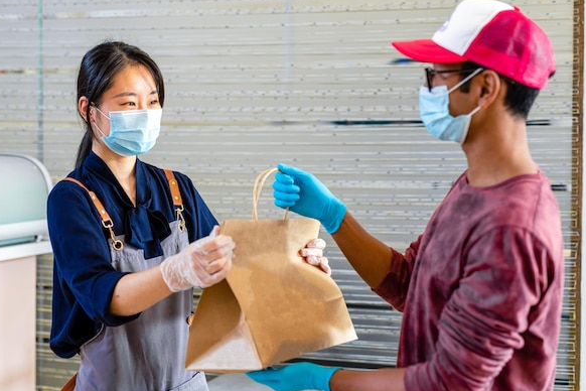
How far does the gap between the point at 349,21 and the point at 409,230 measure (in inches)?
38.2

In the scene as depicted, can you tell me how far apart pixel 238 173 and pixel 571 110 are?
1508mm

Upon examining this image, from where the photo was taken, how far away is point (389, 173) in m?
3.34

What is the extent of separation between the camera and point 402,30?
329 centimetres

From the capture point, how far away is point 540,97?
10.4ft

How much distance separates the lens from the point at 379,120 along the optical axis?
3331mm

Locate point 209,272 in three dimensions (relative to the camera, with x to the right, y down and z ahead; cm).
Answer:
(-17, 16, 154)

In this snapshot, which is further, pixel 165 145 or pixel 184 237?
pixel 165 145

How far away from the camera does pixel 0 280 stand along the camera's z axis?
3.07 metres

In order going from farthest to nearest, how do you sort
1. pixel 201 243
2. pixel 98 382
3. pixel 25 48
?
pixel 25 48, pixel 98 382, pixel 201 243

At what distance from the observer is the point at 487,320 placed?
125 centimetres

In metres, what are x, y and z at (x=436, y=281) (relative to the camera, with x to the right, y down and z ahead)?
(0.27, 0.16, 1.40)

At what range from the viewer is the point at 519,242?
1.26 metres

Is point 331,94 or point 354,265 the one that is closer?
point 354,265

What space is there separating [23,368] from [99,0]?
1.77 meters

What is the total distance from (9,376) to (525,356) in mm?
2397

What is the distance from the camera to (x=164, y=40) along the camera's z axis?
11.7 ft

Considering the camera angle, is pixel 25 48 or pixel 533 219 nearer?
pixel 533 219

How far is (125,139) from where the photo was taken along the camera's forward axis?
6.29 ft

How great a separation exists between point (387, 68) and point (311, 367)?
2.03 meters

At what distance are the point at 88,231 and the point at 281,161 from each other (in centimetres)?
180

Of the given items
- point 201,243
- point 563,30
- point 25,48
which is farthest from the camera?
point 25,48

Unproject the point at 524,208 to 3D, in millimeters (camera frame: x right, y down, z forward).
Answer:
(399, 22, 1283)
